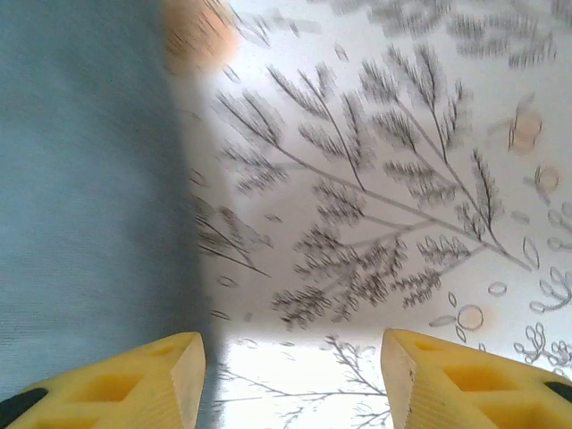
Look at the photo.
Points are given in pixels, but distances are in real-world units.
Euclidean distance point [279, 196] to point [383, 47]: 61 millimeters
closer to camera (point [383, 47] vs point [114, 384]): Point [114, 384]
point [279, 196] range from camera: 119 millimeters
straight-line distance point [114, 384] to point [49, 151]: 80 millimeters
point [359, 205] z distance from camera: 120 millimeters
